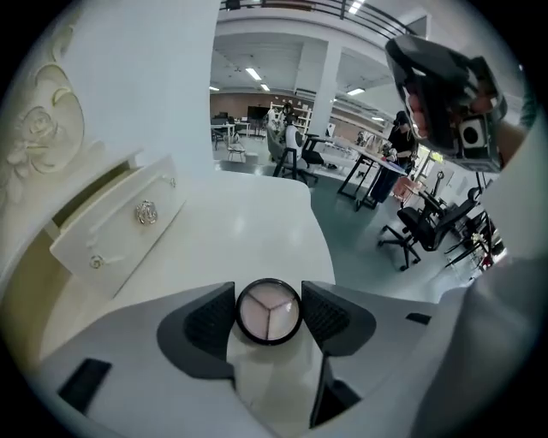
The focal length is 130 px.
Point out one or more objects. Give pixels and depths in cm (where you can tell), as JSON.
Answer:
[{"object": "small vanity drawer", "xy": [120, 226]}, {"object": "round black compact", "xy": [268, 312], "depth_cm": 8.0}]

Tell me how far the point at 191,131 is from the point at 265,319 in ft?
2.107

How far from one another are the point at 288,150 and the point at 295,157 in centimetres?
10.3

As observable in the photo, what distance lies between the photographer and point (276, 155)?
4.086ft

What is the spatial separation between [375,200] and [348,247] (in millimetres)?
1107

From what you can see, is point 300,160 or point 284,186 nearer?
point 284,186

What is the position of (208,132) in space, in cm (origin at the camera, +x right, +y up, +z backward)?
(-32.2, 44.6, -54.7)

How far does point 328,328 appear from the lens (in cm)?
6.0

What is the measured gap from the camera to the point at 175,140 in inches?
13.91

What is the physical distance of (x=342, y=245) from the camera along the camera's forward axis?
1.139 m

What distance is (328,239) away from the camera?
1.177 metres

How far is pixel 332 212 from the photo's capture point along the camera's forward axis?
1481 millimetres

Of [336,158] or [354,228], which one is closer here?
[354,228]

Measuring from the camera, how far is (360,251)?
1.100 meters

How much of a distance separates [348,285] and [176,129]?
1353 millimetres

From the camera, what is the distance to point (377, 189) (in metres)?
1.530

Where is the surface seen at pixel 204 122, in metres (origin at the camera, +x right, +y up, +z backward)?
(-0.320, 0.461, -0.488)

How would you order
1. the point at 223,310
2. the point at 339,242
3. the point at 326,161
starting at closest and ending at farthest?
the point at 223,310 → the point at 339,242 → the point at 326,161
